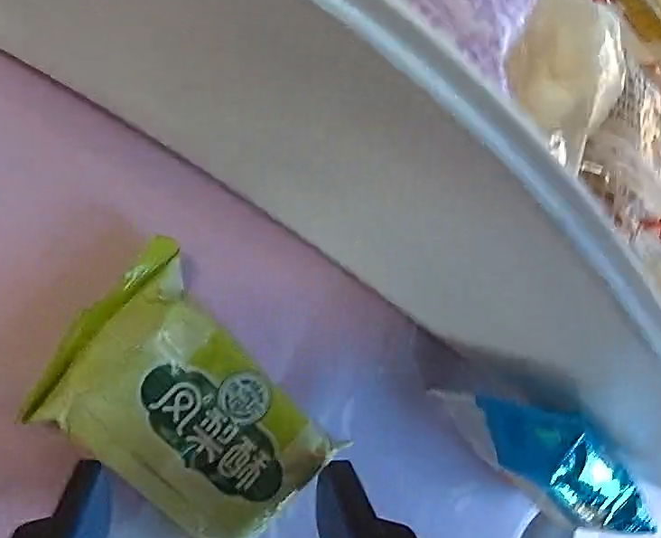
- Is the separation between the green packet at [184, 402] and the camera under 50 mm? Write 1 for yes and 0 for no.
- 0
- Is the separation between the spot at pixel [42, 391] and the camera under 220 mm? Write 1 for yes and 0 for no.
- 1
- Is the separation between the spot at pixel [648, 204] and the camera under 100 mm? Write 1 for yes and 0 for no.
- 0
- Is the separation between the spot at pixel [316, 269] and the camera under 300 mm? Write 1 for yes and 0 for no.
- 1
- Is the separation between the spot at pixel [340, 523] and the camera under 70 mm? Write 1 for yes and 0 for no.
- 0
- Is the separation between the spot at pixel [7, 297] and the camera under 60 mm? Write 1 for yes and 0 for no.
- 0
